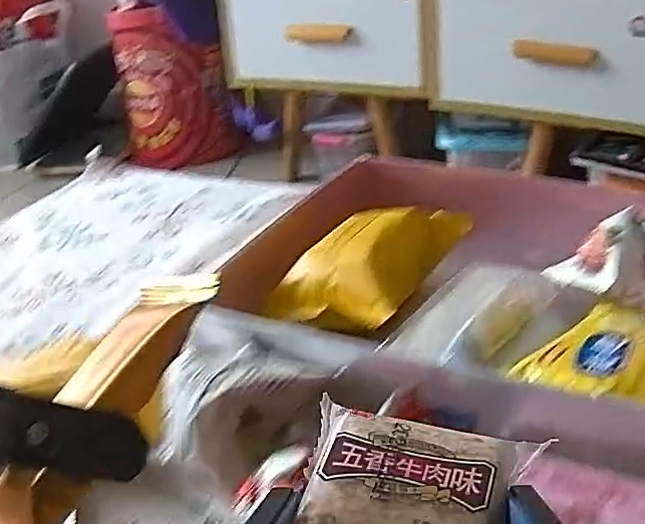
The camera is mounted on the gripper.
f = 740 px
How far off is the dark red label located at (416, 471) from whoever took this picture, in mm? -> About 126 millimeters
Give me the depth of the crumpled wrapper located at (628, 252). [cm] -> About 33.2 centimeters
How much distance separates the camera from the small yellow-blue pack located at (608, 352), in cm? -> About 29.7 centimeters
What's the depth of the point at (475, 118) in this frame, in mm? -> About 1220 millimeters
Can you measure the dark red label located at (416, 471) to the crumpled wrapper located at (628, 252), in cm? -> About 24.5 centimeters
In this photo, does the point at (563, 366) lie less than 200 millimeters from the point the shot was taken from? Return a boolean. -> False
